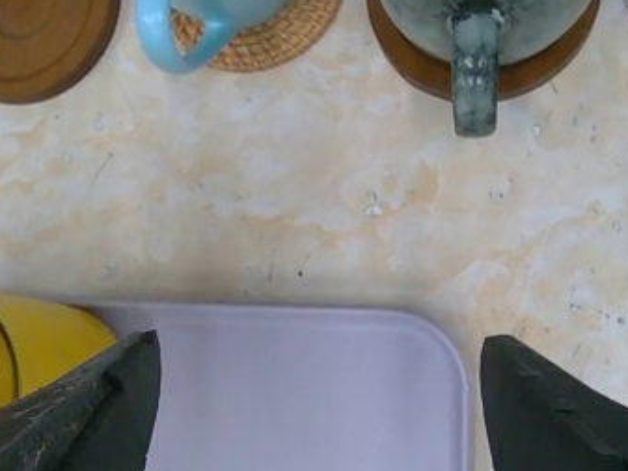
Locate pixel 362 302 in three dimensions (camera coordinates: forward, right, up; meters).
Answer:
(0.344, 0.023, -0.032)

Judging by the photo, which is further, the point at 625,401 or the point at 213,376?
the point at 213,376

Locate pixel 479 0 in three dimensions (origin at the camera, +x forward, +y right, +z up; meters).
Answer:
(0.261, 0.059, 0.084)

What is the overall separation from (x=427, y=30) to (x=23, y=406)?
23.0 centimetres

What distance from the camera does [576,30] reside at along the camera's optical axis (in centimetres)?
32.9

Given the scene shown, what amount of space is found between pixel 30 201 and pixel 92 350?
98 millimetres

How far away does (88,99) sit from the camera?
39.3cm

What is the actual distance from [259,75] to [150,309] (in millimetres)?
130

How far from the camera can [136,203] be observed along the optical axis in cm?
37.8

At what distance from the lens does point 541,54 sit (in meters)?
0.330

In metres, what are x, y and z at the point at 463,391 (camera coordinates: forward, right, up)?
(0.326, 0.067, -0.071)

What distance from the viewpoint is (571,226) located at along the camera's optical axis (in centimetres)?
32.6

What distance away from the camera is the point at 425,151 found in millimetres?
346

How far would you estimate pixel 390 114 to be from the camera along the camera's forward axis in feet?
1.159

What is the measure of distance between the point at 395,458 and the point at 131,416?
22.3 cm

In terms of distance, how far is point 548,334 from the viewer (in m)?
0.322

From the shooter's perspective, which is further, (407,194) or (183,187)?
(183,187)

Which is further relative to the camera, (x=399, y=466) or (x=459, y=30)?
(x=399, y=466)

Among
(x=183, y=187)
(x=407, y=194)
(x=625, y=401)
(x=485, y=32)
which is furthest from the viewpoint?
(x=183, y=187)

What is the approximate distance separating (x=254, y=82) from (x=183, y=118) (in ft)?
0.135

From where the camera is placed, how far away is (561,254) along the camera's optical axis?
325mm

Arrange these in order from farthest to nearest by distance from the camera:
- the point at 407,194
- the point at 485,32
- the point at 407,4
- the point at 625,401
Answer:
the point at 407,194 > the point at 625,401 > the point at 407,4 > the point at 485,32

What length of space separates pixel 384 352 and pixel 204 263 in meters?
0.100
